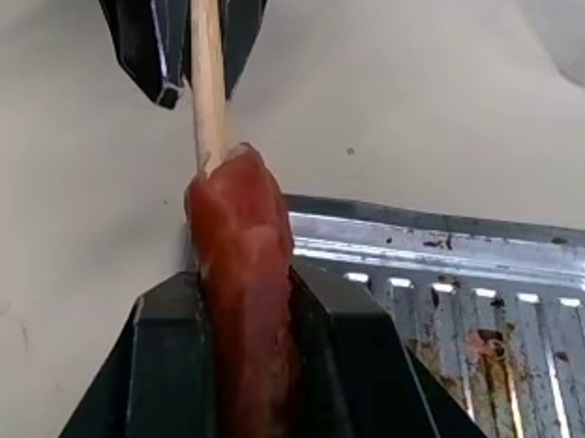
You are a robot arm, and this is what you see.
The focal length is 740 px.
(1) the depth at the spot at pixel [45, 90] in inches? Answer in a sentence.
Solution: It's about 9.5 inches away.
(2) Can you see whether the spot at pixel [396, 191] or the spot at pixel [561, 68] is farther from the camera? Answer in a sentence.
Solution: That's the spot at pixel [561, 68].
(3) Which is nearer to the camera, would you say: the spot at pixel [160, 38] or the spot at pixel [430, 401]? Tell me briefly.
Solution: Closer: the spot at pixel [430, 401]
